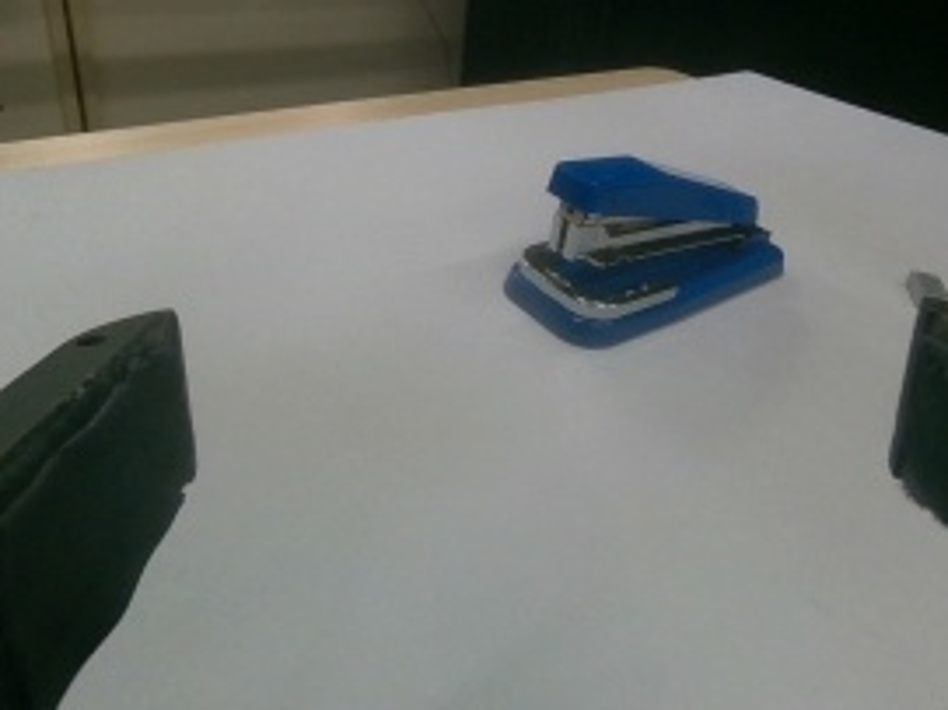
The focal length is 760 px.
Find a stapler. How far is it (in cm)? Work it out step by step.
Position in the image: (659, 246)
Edges: (625, 337), (675, 173)
Apparent size = sqrt((675 - 625)**2 + (337 - 173)**2) = 171 px
Real size ~ 6.9 cm
Depth = focal length * real size / apparent size = 760 * 6.9 / 171 = 30.7 cm
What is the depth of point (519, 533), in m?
0.206
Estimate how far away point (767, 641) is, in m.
0.185
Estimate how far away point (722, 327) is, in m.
0.309
